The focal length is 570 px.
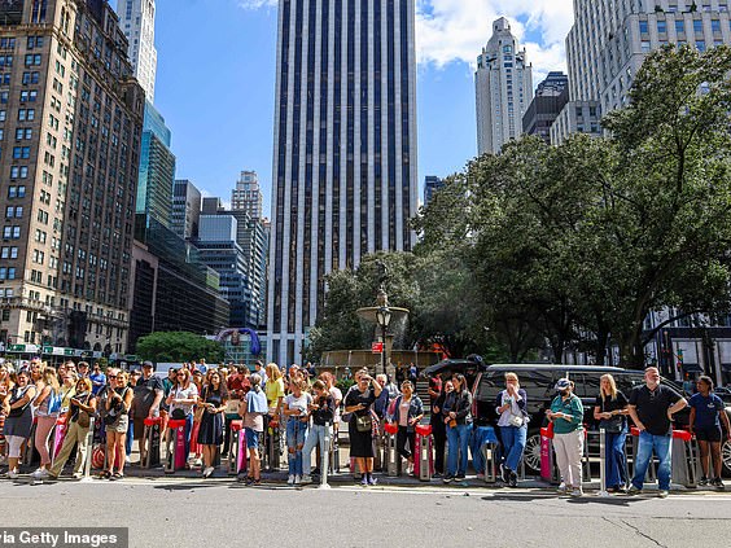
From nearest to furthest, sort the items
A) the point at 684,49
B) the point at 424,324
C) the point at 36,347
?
the point at 684,49
the point at 424,324
the point at 36,347

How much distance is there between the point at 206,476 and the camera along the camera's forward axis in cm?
1043

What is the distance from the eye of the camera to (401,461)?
11.0 metres

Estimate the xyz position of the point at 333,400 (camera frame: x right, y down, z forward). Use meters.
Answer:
(-0.59, 2.34, 10.47)

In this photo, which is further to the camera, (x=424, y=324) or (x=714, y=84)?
(x=424, y=324)

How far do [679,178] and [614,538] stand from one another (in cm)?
1783

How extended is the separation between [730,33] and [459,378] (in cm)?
8847

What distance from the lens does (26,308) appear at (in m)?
77.0

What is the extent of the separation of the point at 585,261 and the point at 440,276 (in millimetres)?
11413

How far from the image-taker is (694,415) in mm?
10263

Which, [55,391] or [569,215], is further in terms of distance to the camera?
[569,215]

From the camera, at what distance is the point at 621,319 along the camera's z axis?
2185 cm

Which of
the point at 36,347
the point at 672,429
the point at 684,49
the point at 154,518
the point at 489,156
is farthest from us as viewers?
the point at 36,347

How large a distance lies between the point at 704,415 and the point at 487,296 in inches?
674

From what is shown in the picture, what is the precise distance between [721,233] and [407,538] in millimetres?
19305

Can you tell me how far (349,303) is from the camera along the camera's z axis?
54.0 meters

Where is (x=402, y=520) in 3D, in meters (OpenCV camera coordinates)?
(0.47, 3.14, 7.26)

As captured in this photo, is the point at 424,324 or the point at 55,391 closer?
the point at 55,391

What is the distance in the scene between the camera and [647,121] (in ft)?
76.1

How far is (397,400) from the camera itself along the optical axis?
11260 mm

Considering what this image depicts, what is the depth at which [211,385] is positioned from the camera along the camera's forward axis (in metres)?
11.1

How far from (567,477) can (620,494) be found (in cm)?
90

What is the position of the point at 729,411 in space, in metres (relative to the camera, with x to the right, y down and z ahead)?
(7.52, 2.85, 12.01)
